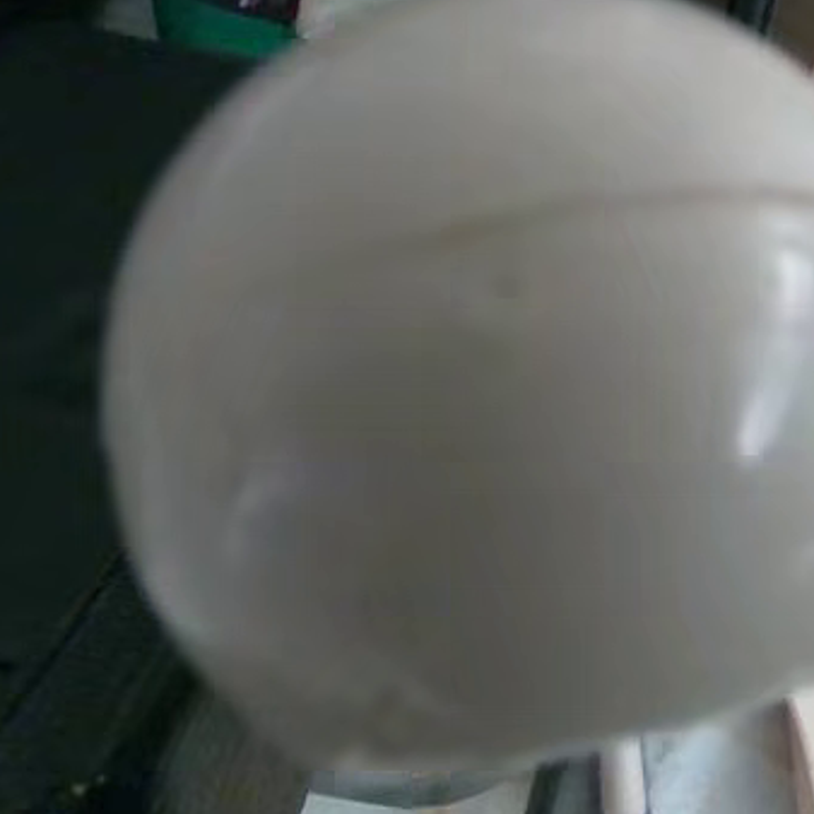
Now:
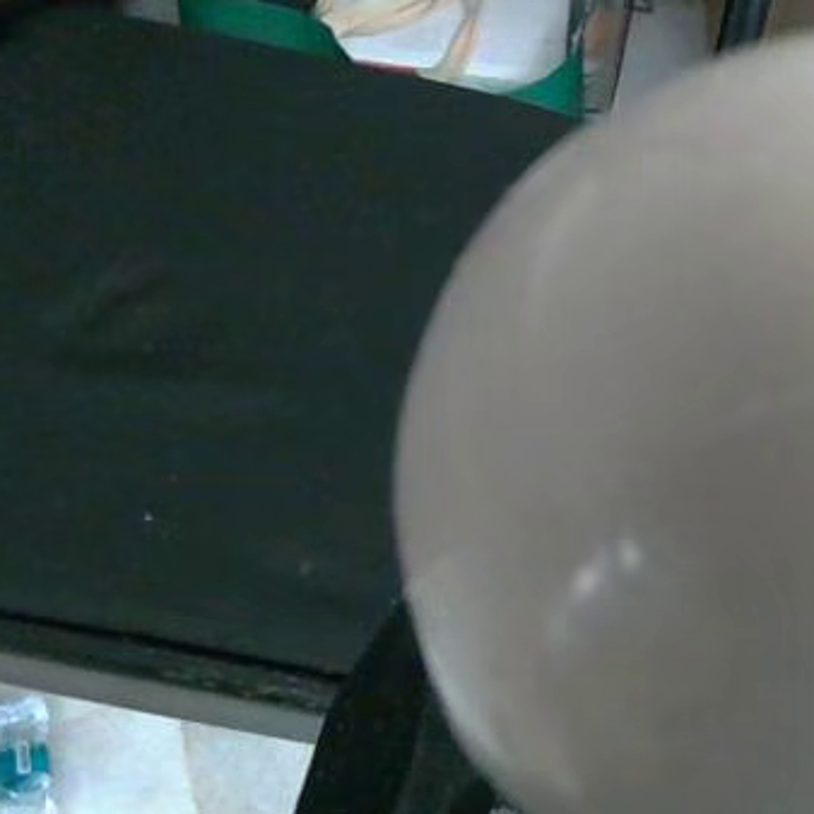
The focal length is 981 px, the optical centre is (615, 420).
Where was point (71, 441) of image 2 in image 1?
[42, 477]
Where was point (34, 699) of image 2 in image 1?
out of view
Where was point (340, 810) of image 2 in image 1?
on the gripper
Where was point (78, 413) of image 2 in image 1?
[49, 446]
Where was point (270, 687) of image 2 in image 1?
hidden
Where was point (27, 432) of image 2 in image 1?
out of view
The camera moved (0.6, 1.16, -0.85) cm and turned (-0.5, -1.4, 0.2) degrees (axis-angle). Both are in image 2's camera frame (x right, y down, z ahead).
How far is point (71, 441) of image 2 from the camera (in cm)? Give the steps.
Same point in image 1: (42, 477)
Lens distortion: small
Corrected for the turn = (42, 477) rotated by (0.5, 1.4, -0.2) degrees = (74, 470)
Disparity in y = 470 - 441 = 29 px
Pixels from centre = 470 - 420 = 50 px
Depth = (focal length · move down - pixels from centre · move ahead) / disparity = (981 · 1.16 - 50 · (-0.85)) / 29 = (1137.96 - (-42.5)) / 29 = 1180.46 / 29 = 40.7 cm
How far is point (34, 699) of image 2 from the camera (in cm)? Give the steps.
Same point in image 1: out of view, so can't triangulate
Estimated depth ≈ 74.0 cm
